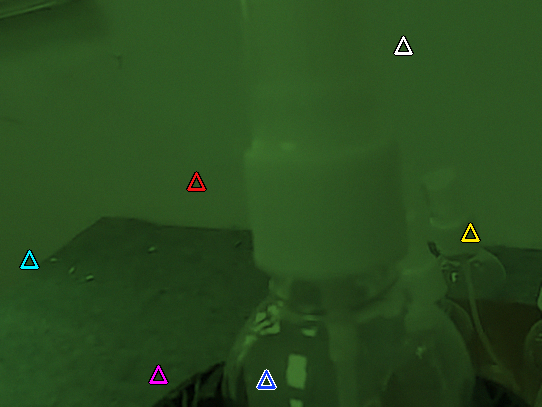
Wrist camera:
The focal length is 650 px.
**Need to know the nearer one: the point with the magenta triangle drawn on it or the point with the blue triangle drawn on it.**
the point with the blue triangle drawn on it

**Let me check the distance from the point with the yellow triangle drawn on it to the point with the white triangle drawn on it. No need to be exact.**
243 mm

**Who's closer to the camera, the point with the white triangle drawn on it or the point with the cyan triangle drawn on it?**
the point with the white triangle drawn on it

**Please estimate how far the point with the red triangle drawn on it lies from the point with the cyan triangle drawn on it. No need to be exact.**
456 mm

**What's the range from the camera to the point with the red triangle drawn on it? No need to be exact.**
787 mm

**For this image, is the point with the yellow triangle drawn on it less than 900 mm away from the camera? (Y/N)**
Y

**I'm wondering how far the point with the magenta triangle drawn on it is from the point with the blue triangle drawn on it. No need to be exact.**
470 mm

